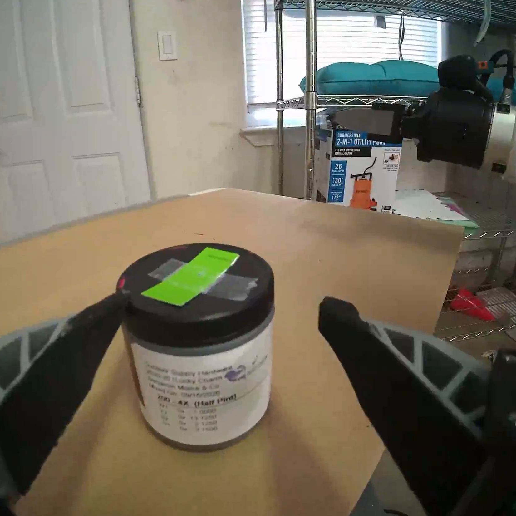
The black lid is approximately 6 centimeters in width.
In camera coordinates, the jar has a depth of 12 centimeters.
